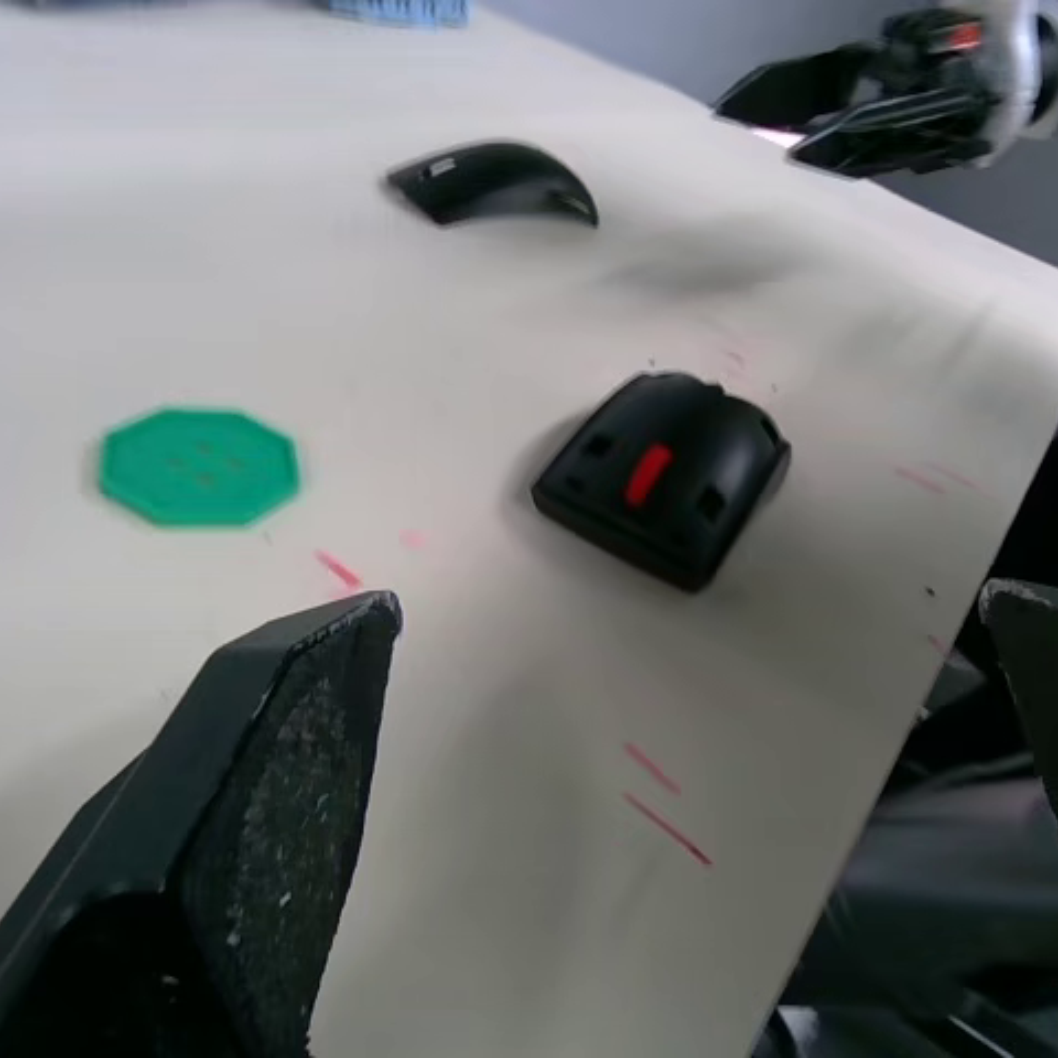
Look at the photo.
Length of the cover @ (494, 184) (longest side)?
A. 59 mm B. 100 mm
B

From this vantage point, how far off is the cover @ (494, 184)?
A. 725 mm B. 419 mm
B

